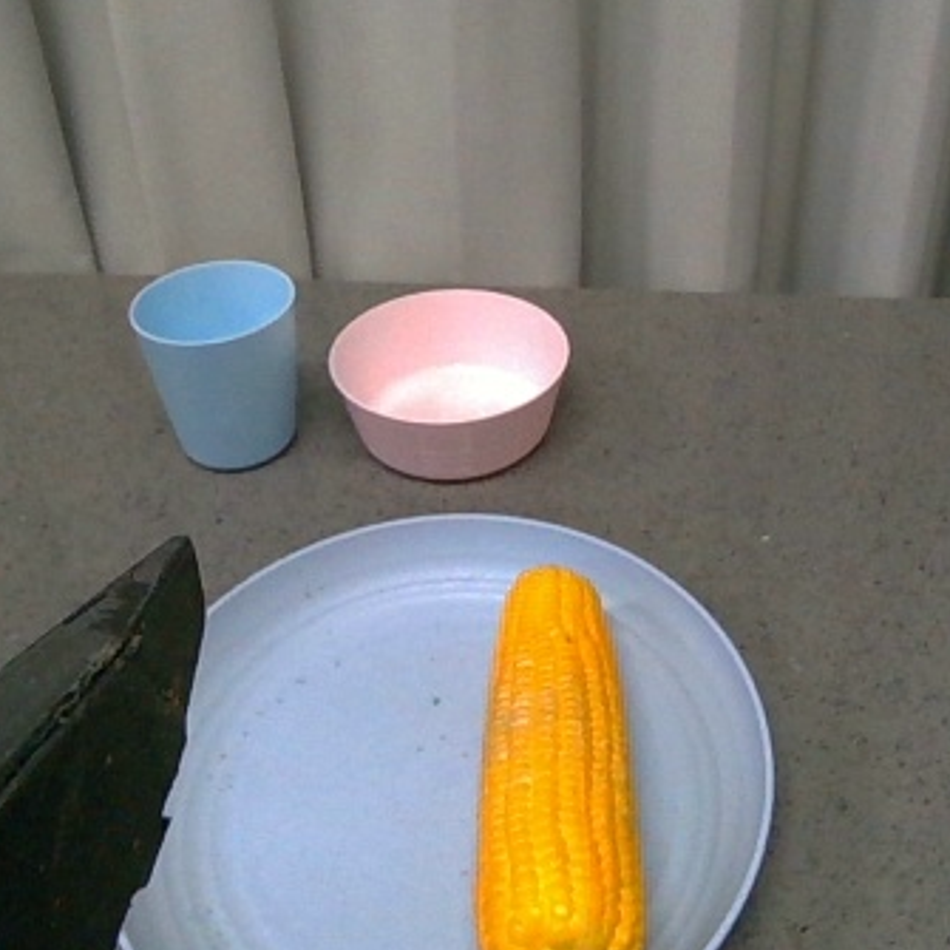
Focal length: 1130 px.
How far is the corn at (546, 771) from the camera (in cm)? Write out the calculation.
Physical size ≈ 4.7 cm
Edge pixels: (483, 771), (630, 771)
Size in the image = 630 - 483 = 147 px
Distance from the camera = focal length · physical size / size in the image = 1130 · 4.7 / 147 = 36.1 cm
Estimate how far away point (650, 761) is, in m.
0.40
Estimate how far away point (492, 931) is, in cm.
31.6
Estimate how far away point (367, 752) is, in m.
0.41
